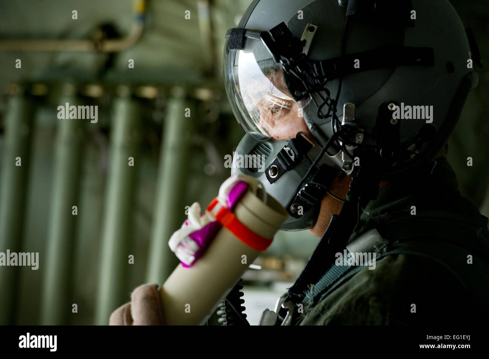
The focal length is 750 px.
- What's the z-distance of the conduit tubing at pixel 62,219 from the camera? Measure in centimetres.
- 196.5 centimetres.
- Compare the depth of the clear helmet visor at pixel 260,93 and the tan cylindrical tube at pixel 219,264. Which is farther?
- The clear helmet visor.
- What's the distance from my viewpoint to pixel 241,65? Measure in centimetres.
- It's 88.4 centimetres away.
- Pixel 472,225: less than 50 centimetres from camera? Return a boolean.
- false
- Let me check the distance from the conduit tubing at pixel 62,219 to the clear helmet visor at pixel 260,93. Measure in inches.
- Close to 47.7 inches.
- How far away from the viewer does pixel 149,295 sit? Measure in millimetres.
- 723 millimetres.
